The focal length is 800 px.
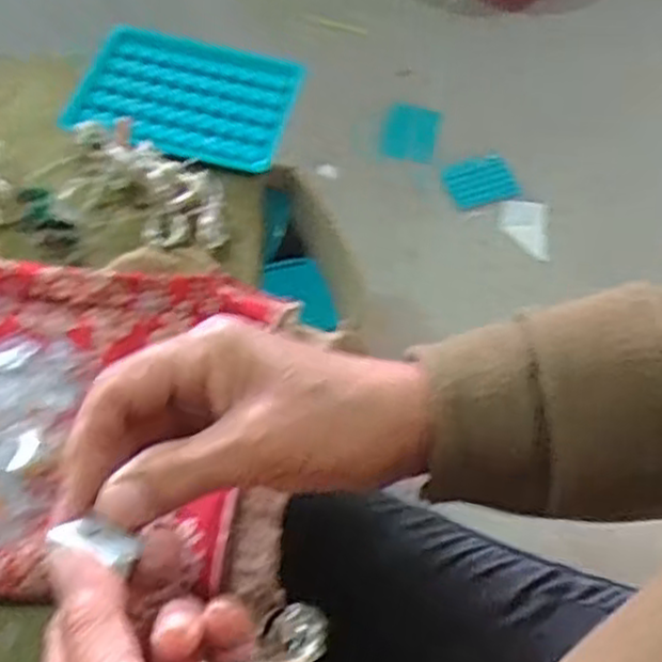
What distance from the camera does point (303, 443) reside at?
0.902 feet

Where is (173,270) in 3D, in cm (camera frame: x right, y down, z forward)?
(-8.1, -3.1, 41.6)

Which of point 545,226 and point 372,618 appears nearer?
point 372,618

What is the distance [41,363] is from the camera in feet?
1.29

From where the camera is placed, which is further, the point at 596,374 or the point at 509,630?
the point at 509,630

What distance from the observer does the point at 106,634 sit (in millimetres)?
243

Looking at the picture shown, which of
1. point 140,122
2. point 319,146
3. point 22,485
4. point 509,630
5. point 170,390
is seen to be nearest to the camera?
point 170,390

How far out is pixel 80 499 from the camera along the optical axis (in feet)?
0.93

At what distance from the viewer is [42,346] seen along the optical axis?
396 mm

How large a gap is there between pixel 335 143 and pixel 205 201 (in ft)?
2.96

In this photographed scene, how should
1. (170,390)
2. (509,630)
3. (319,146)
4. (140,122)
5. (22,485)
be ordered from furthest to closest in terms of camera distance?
1. (319,146)
2. (140,122)
3. (509,630)
4. (22,485)
5. (170,390)

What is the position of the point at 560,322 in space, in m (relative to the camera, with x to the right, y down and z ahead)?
(0.088, -0.003, 0.307)

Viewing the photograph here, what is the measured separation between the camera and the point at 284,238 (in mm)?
1102

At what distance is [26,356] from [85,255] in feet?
0.27

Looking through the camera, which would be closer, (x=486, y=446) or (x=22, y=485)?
(x=486, y=446)

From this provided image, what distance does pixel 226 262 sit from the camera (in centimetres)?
43.9

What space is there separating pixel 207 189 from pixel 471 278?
0.89 m

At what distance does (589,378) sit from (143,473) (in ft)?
0.53

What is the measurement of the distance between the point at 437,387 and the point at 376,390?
0.02m

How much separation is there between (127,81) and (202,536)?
29.9 cm

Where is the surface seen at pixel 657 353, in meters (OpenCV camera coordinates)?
(0.121, 0.008, 0.296)

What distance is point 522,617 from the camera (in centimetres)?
41.9

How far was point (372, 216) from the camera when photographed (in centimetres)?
132.0
